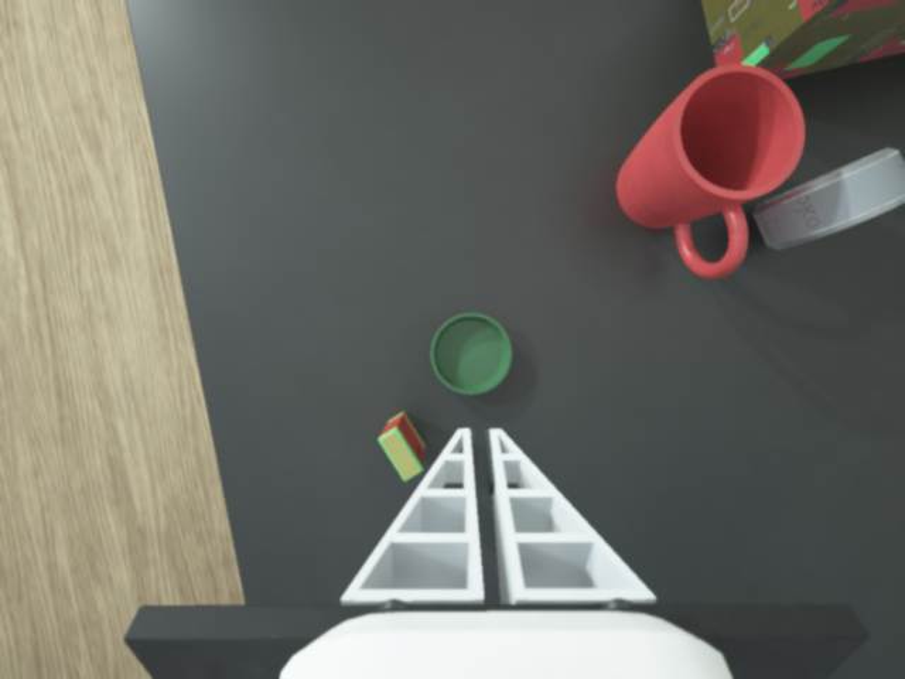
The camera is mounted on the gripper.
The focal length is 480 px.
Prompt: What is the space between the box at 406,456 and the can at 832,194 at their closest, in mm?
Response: 289

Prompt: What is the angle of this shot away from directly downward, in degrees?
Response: 2

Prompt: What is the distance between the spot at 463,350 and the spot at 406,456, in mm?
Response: 103

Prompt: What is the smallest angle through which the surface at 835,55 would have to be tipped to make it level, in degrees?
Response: 90

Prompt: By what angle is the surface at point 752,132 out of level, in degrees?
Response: 87

